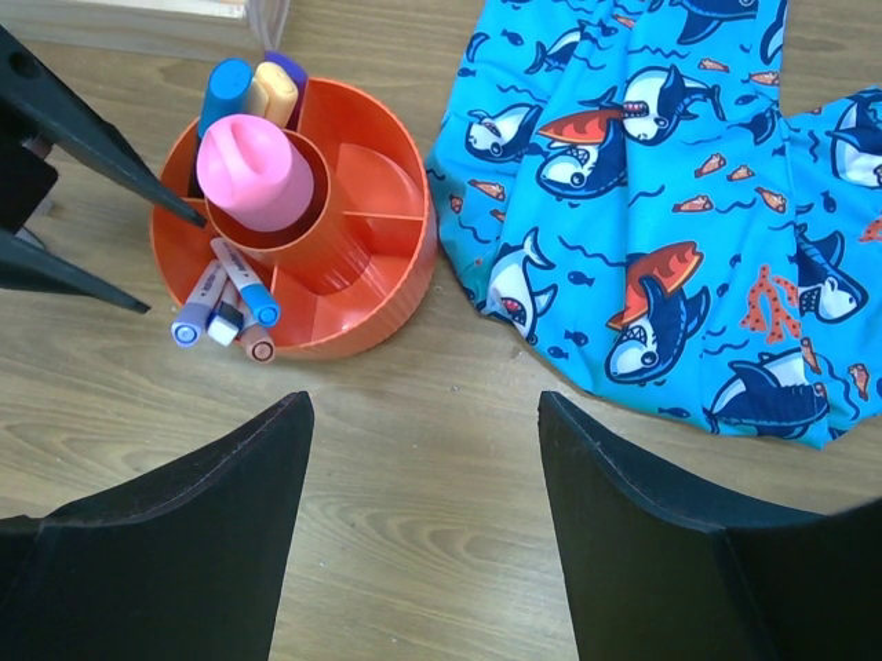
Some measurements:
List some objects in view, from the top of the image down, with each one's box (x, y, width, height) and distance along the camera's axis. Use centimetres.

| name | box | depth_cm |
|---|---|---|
| blue shark print cloth | [427, 0, 455, 448] | 33.0 |
| purple marker | [265, 51, 44, 78] | 26.7 |
| marker pen | [189, 58, 65, 140] | 23.2 |
| yellow marker | [248, 62, 51, 66] | 25.3 |
| orange round desk organizer | [150, 78, 287, 281] | 32.6 |
| pink marker | [197, 114, 117, 117] | 21.4 |
| marker pen | [211, 237, 69, 91] | 26.3 |
| marker pen | [171, 259, 56, 89] | 23.8 |
| marker pen | [207, 280, 37, 66] | 24.9 |
| marker pen | [238, 300, 38, 64] | 23.6 |

